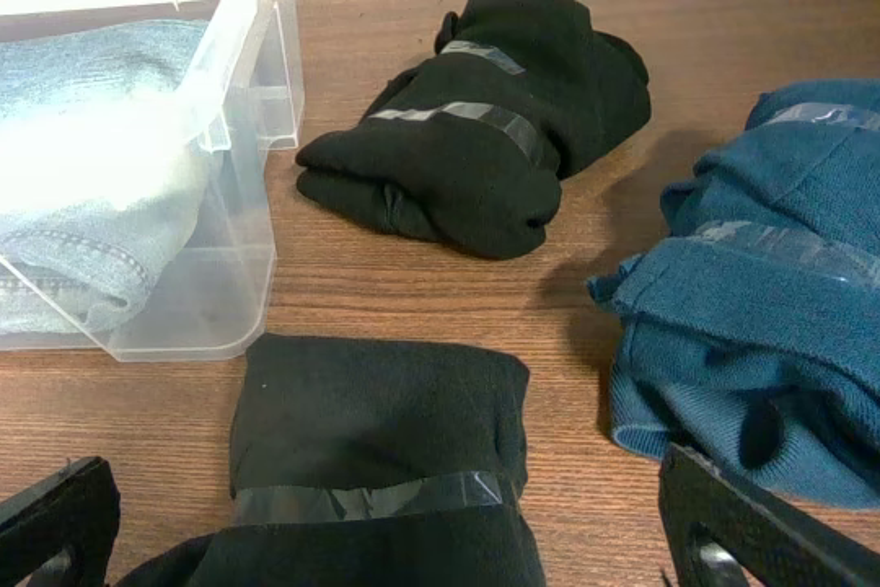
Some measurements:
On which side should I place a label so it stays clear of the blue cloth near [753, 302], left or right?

left

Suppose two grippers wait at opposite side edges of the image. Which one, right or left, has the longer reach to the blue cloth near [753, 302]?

left

